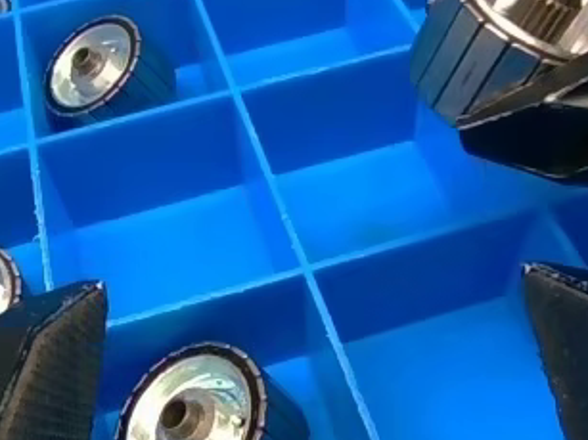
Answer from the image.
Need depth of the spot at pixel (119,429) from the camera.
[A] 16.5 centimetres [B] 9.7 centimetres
A
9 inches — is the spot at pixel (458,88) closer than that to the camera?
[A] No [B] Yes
B
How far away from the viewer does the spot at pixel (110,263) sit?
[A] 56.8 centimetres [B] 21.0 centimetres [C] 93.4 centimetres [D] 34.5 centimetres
B
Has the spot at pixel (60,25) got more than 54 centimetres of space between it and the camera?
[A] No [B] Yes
A
